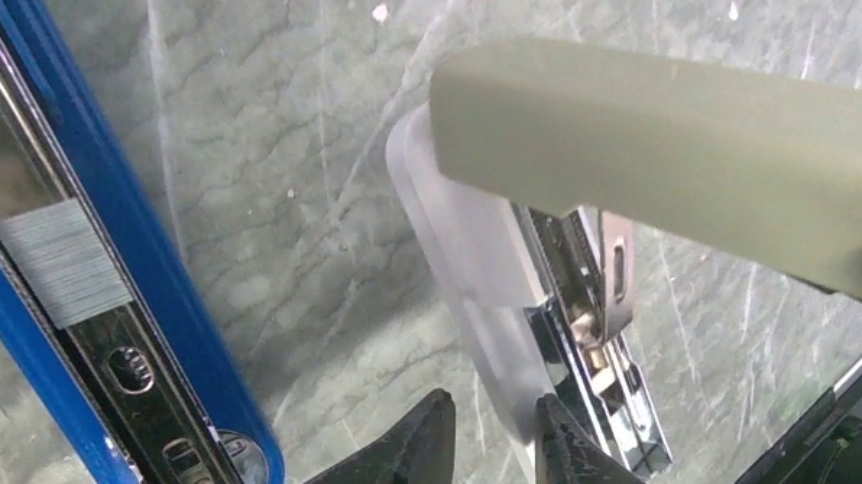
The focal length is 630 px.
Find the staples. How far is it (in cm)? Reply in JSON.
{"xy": [58, 263], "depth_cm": 10.2}
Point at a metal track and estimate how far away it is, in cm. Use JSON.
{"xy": [598, 340], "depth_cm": 14.0}
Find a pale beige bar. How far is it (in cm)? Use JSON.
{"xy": [775, 166], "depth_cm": 7.4}
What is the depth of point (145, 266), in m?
0.130
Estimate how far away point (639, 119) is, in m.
0.084
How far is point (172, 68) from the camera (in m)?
0.127
